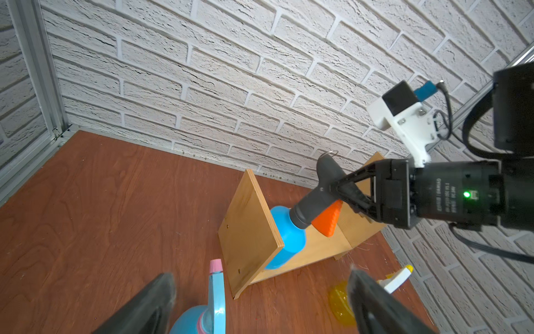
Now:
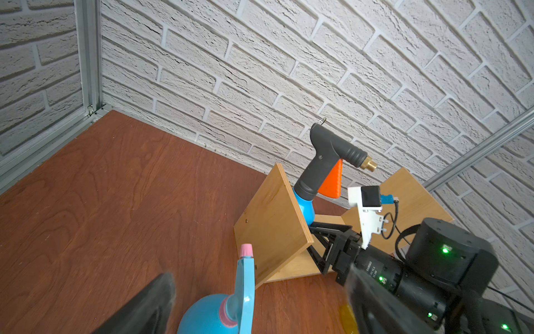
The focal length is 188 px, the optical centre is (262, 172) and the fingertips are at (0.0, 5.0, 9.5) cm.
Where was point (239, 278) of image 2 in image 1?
[210, 294]
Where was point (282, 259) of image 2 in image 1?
[260, 263]
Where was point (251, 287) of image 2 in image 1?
[221, 301]
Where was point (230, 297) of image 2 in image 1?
[205, 311]
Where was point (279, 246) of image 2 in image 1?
[255, 250]
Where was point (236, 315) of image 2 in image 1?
[210, 328]
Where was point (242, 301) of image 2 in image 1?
[213, 316]
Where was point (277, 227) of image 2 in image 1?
[252, 232]
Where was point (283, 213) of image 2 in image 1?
[256, 218]
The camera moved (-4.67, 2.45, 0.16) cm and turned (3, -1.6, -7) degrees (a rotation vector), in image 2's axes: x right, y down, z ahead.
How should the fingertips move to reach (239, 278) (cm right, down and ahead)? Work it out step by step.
In image 1: (210, 294)
Lens distortion: small
With the camera's turn undone = (210, 294) rotated by (-3, 1.6, 7) degrees = (198, 300)
Parallax in x = 198 - 239 = -41 px
Pixels from centre = 198 - 262 = -64 px
Depth = (focal length * move right - pixels from centre * move ahead) / parallax = (188 * (-4.67) - (-64) * 0.16) / (-41) = (-877.96 - (-10.24)) / (-41) = -867.72 / (-41) = 21.2 cm
Right of the camera ≈ -2.6 cm
Down from the camera ≈ 11.3 cm
From the fingertips = (right, down, depth) - fingertips = (-2.6, 11.3, 21.2) - (0.0, 5.0, 9.5) = (-2.6, 6.3, 11.7) cm
Is that point where the fingertips would close? no
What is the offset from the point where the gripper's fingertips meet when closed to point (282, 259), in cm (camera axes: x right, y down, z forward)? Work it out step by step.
In image 1: (260, 263)
Lens distortion: small
With the camera's turn undone = (260, 263) rotated by (-3, 1.6, 7) degrees = (253, 275)
Parallax in x = 253 - 282 = -29 px
Pixels from centre = 253 - 262 = -9 px
Depth = (focal length * move right - pixels from centre * move ahead) / parallax = (188 * (-4.67) - (-9) * 0.16) / (-29) = (-877.96 - (-1.44)) / (-29) = -876.52 / (-29) = 30.2 cm
Right of the camera ≈ 3.2 cm
Down from the camera ≈ 13.1 cm
From the fingertips = (right, down, depth) - fingertips = (3.2, 13.1, 30.2) - (0.0, 5.0, 9.5) = (3.2, 8.1, 20.7) cm
Is that point where the fingertips would close? no
